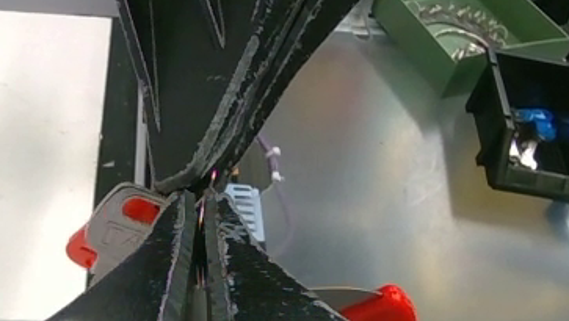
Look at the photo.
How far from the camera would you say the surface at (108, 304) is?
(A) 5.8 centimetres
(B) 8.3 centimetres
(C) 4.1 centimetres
B
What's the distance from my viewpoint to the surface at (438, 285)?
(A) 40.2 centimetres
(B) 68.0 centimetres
B
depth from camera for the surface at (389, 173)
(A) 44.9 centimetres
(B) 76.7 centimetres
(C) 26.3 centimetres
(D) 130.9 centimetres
B
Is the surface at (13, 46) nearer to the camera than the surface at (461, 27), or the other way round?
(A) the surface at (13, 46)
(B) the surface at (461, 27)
A
